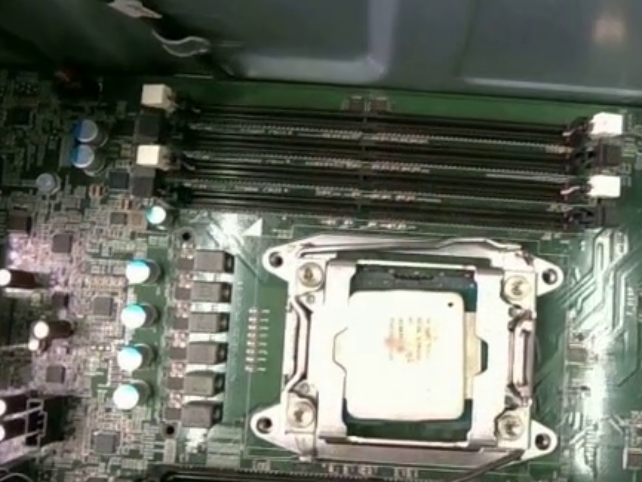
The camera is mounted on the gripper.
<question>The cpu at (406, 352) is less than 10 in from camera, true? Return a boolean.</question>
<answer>true</answer>
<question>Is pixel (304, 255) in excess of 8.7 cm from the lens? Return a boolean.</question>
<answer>true</answer>
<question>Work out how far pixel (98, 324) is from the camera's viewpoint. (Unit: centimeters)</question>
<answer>Its depth is about 20.8 cm.</answer>
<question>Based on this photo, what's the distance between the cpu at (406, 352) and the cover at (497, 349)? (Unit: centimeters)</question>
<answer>approx 3.0 cm</answer>
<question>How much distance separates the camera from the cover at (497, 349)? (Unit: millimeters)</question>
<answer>Depth: 188 mm.</answer>
